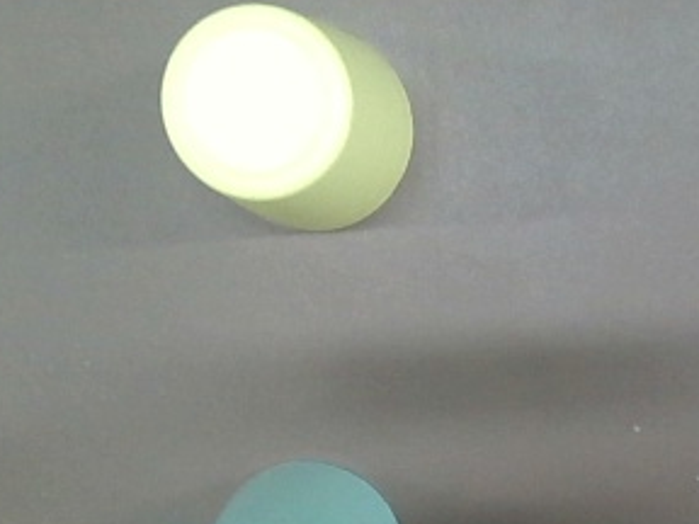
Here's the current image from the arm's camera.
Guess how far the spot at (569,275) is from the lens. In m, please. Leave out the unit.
0.354

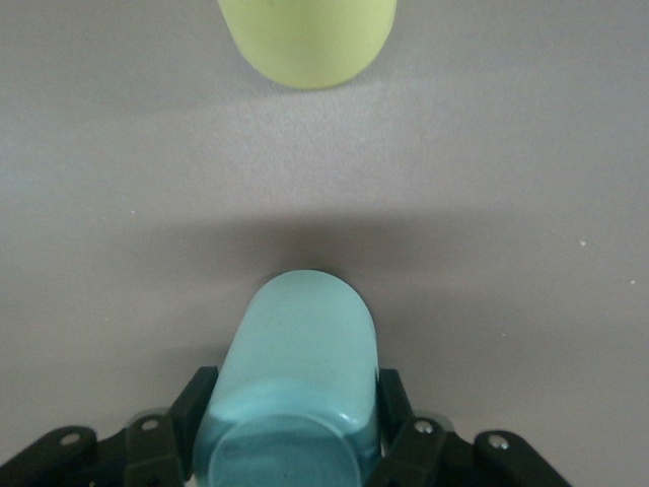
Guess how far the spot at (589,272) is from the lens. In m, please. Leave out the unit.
0.188

